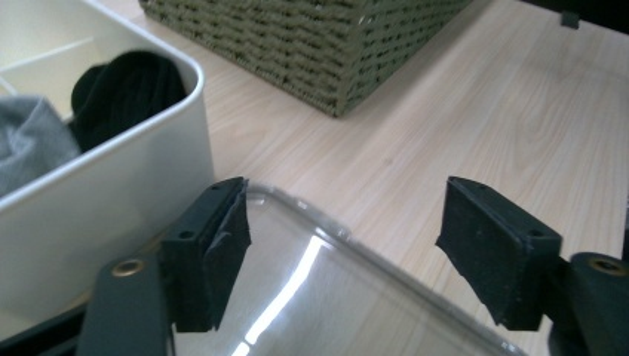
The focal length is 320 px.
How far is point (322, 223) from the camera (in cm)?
19.3
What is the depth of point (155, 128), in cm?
13.0
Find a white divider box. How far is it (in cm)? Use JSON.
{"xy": [83, 215], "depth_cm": 12.7}
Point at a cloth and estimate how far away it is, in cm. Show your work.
Location: (125, 89)
Opposite edges: (74, 117), (172, 65)
Apparent span = √((172 − 74)² + (117 − 65)²) = 111 px
True span ≈ 4.9 cm
Distance = focal length × true span ÷ apparent span = 320 × 4.9 ÷ 111 = 14.1 cm
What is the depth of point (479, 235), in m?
0.082
